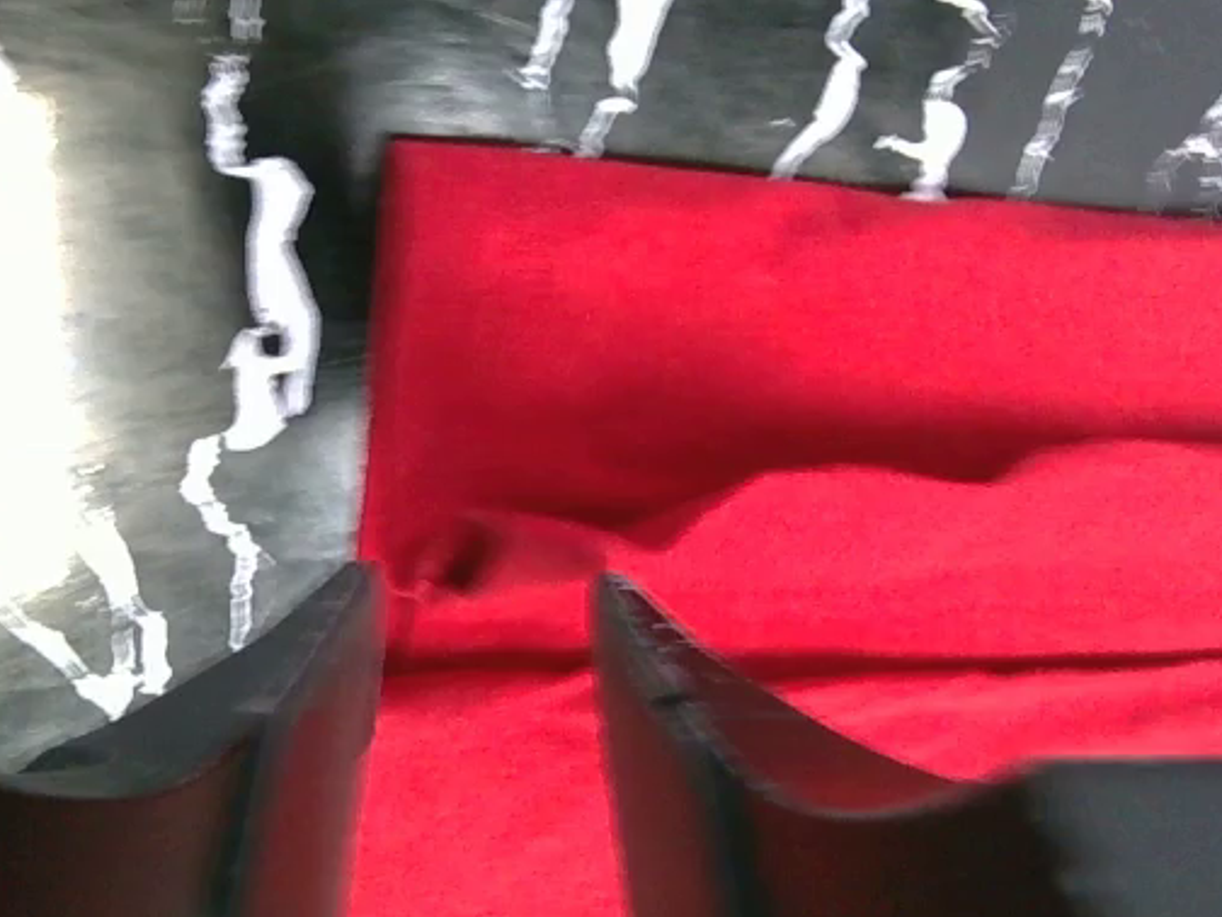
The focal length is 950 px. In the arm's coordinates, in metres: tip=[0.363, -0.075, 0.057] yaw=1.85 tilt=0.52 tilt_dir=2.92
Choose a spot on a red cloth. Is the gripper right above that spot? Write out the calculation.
Red cloth: pixel (932, 462)
Going straight down, the gripper lands at: (431, 487)
Offset right in the picture: about 0.115 m
Offset up in the picture: about -0.005 m (measured parallel to the ground, though from here the point appears above the landing spot)
Picture right, in the arm's axes = (cos(yaw), sin(yaw)) = (cos(1.85), sin(1.85)) = (-0.276, 0.961)
Picture up, in the arm's axes = (-sin(yaw), cos(yaw)) = (-0.961, -0.276)
Move = offset right * picture right + offset up * picture up = 0.115 * (-0.276, 0.961) + (-0.005) * (-0.961, -0.276) = (-0.027, 0.112) m
Target = tip + move = (0.363, -0.075) + (-0.027, 0.112) = (0.336, 0.037) m
Length of the move = sqrt((-0.027)^2 + 0.112^2) = 0.115 m
Lined up (within 0.02 m)? 0.115 >= 0.02, so no
